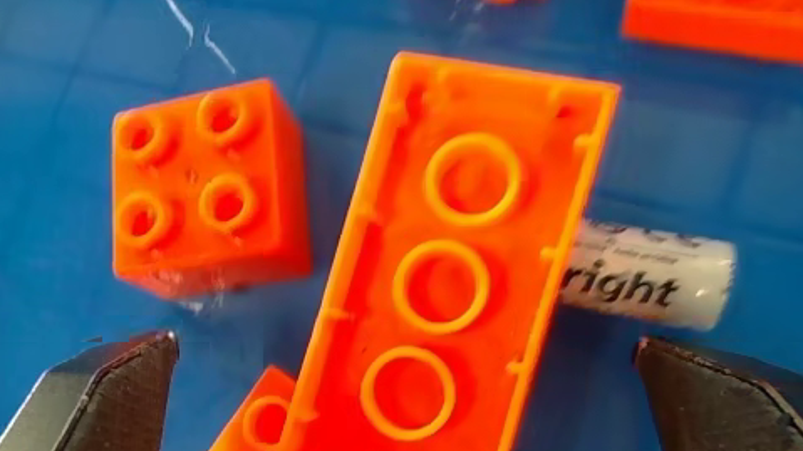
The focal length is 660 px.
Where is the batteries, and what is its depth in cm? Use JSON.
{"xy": [647, 275], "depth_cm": 9.7}
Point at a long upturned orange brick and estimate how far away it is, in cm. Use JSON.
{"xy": [451, 290], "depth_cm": 9.1}
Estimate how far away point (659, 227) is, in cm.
11.0
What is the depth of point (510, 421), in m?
0.084
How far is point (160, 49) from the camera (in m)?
0.145
